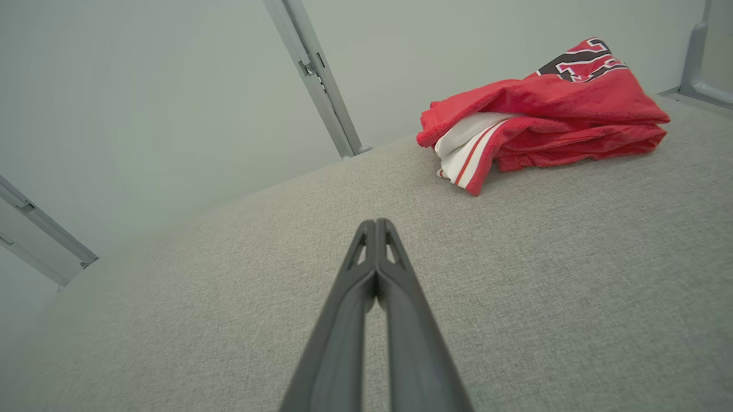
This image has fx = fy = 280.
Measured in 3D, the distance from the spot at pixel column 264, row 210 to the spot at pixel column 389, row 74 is 47 cm.
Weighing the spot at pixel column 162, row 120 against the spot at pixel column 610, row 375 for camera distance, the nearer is the spot at pixel column 610, row 375.
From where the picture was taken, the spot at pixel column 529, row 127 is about 24 cm away.
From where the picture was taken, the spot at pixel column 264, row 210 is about 41 cm away.
